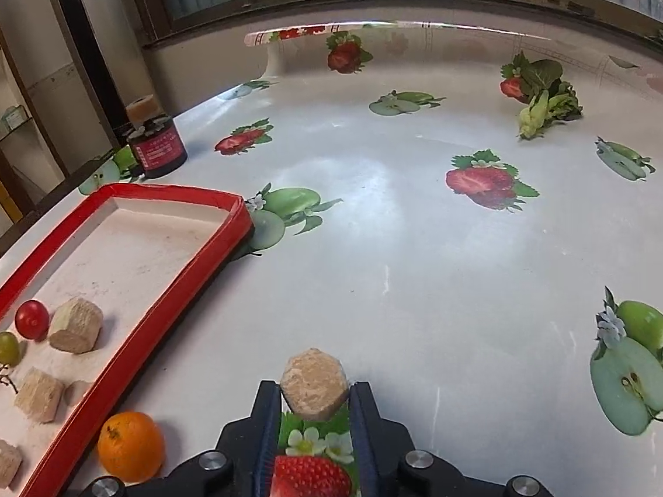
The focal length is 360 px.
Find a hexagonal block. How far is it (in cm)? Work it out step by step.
Position in the image: (314, 384)
Opposite edges: (299, 354), (331, 417)
Size in the image = √((331 − 299)² + (417 − 354)²) = 71 px
Physical size ≈ 2.5 cm
Distance from the camera = focal length × physical size ÷ size in the image = 360 × 2.5 ÷ 71 = 12.7 cm
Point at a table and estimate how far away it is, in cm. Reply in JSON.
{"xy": [419, 260], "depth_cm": 20.9}
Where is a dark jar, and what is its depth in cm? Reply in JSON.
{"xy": [159, 145], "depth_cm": 34.2}
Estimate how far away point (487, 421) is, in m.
0.14
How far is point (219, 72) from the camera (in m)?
1.51
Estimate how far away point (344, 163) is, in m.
0.30
